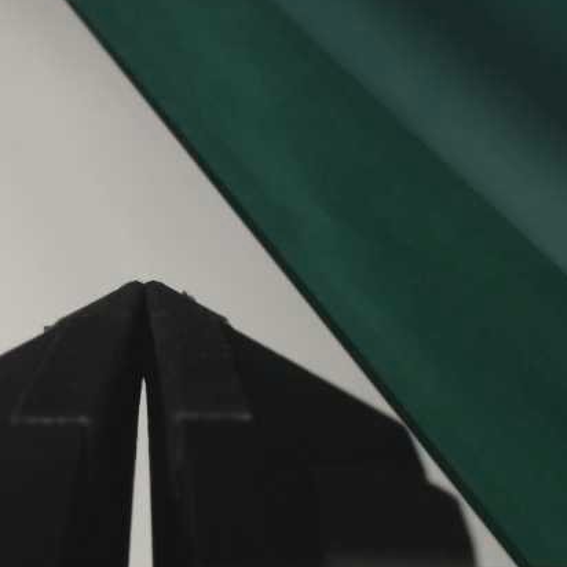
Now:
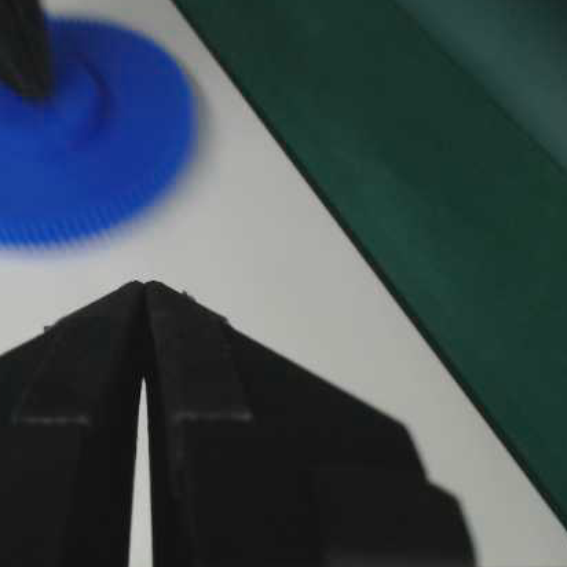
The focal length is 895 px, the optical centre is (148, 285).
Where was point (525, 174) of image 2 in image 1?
[452, 210]
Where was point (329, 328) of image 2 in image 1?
hidden
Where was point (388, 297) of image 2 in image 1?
[330, 336]
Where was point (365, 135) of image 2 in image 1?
[301, 181]
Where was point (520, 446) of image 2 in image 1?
[460, 470]
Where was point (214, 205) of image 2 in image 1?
[161, 256]
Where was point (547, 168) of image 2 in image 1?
[472, 203]
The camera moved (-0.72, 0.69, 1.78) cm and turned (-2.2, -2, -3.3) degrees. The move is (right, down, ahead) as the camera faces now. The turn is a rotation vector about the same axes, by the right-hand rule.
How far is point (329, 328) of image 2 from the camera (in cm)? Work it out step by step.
In image 1: hidden, so can't triangulate
Depth by eye ≈ 36.0 cm
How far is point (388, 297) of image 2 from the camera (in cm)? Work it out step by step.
In image 1: (330, 336)
Lens distortion: small
With the camera's turn undone = (330, 336) rotated by (2.2, 2, 3.3) degrees = (360, 313)
Parallax in x = 360 - 388 = -28 px
Pixels from centre = 360 - 148 = 212 px
Depth = (focal length · move right - pixels from centre · move ahead) / parallax = (895 · (-0.72) - 212 · 1.78) / (-28) = (-644.4 - 377.36) / (-28) = -1021.76 / (-28) = 36.5 cm
